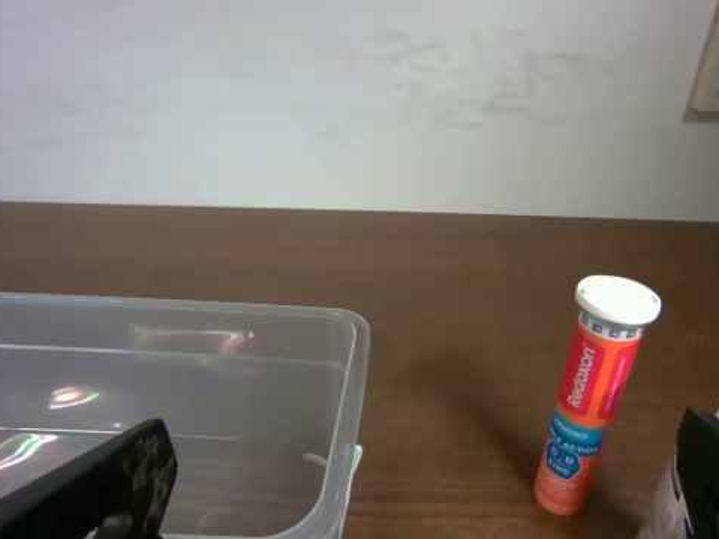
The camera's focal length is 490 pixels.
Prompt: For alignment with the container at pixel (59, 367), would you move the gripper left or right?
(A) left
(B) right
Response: A

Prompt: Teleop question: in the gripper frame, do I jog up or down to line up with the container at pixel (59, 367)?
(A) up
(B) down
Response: B

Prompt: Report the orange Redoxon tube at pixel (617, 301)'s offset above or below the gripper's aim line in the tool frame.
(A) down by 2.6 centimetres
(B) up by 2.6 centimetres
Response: A

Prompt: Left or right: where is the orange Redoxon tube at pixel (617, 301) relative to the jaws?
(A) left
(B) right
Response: B

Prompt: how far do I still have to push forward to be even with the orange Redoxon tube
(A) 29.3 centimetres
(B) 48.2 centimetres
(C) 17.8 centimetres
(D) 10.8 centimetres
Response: D

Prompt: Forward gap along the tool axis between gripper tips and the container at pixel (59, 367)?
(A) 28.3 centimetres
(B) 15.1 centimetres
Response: B

